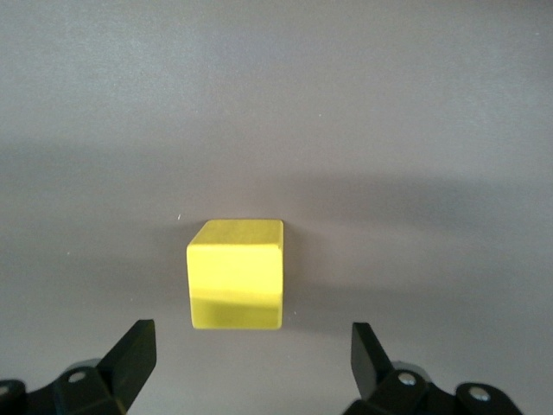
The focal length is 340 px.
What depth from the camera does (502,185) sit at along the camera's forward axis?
20.7 centimetres

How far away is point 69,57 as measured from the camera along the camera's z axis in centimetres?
19.6

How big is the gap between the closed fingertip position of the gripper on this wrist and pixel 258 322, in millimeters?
19

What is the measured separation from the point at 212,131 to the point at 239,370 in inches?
6.80

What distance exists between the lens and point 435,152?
204mm

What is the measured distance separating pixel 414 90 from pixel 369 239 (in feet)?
0.311

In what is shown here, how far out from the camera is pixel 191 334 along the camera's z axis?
24.1 centimetres

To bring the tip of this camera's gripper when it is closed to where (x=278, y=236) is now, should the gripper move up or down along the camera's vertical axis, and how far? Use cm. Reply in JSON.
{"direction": "up", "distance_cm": 4.4}

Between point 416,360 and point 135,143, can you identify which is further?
point 416,360

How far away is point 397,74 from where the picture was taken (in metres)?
0.193

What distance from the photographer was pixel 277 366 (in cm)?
24.5

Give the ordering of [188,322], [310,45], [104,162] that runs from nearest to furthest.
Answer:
1. [310,45]
2. [104,162]
3. [188,322]

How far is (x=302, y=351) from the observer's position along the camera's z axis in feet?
0.792

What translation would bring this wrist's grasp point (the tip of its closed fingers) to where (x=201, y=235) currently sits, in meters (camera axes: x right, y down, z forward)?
(-0.033, -0.044, 0.027)

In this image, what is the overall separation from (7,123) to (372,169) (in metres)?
0.230

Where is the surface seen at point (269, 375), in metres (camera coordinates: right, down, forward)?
(-0.007, 0.124, 0.248)

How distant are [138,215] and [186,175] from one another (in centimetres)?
4.3

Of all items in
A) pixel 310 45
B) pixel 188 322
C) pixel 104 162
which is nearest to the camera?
pixel 310 45

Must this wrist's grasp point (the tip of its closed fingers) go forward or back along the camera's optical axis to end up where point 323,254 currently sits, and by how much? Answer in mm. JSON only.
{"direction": "forward", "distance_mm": 59}

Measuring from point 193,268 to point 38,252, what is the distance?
13.2 cm

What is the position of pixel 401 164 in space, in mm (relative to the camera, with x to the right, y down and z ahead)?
(76, -27, 206)

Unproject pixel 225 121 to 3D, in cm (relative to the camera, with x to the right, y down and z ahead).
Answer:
(-3.3, -5.3, 20.3)

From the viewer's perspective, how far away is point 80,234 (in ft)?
0.735

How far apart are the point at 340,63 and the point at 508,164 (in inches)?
4.76

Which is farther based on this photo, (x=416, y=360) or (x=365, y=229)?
(x=416, y=360)

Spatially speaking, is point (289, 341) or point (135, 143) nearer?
point (135, 143)

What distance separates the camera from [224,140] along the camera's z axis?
20.6cm
